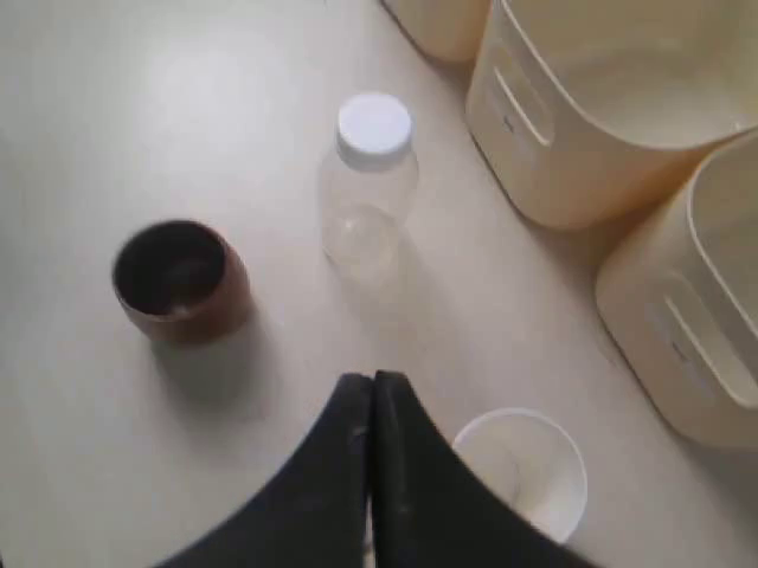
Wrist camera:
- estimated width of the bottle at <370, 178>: 5.9 cm
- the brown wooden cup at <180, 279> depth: 38.3 cm
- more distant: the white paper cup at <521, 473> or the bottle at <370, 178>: the white paper cup
